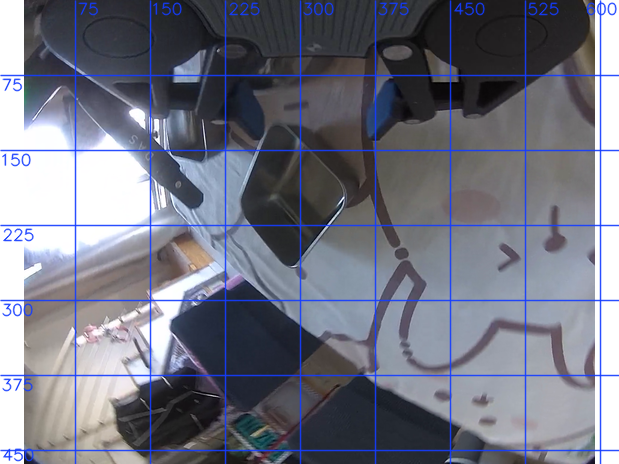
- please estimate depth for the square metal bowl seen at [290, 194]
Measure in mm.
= 334
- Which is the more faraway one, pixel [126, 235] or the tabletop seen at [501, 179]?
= pixel [126, 235]
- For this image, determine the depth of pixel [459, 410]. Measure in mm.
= 287
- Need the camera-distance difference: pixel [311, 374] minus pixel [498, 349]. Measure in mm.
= 1562
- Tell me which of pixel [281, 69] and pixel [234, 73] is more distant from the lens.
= pixel [281, 69]
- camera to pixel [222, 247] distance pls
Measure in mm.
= 512
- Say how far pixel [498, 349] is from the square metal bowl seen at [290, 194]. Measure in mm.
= 298
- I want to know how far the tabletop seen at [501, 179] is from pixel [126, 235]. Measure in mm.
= 2891
